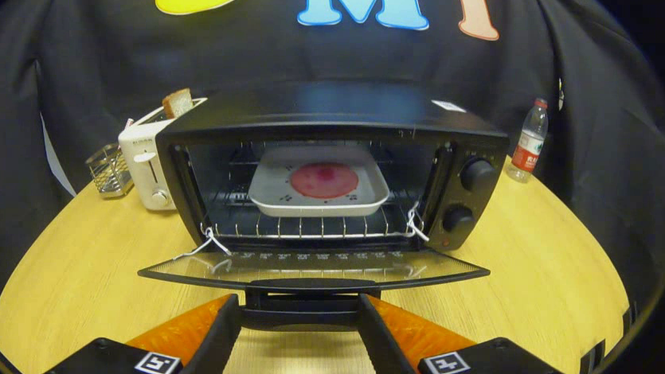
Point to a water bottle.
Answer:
(530,142)

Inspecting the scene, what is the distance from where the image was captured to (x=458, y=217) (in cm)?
23.9

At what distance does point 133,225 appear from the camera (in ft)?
0.959

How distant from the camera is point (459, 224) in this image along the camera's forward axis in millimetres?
240

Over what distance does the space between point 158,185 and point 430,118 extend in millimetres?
351

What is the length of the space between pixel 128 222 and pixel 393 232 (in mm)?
379

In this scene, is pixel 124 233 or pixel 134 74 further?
pixel 134 74

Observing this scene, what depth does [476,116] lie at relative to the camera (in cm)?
24.3

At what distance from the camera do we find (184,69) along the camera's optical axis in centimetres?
51.9

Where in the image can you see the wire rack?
[307,225]

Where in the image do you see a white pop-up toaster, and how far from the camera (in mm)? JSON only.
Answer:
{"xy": [148, 161], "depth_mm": 276}

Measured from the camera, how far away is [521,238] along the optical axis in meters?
0.327

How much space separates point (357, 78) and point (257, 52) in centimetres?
26.4

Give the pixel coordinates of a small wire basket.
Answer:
[108,171]

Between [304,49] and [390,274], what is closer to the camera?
[390,274]

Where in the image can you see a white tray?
(266, 194)

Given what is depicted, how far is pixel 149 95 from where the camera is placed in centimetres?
53.3

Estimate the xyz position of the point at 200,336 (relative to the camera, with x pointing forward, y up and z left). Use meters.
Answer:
(0.081, -0.075, 0.055)

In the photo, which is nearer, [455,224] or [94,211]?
[455,224]

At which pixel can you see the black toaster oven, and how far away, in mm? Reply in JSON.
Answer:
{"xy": [338, 114], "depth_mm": 209}

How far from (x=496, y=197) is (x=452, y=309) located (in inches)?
11.48

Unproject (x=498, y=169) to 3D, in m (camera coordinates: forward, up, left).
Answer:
(0.216, 0.021, -0.167)

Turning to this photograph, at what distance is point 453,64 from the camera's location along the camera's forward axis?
59.1 centimetres
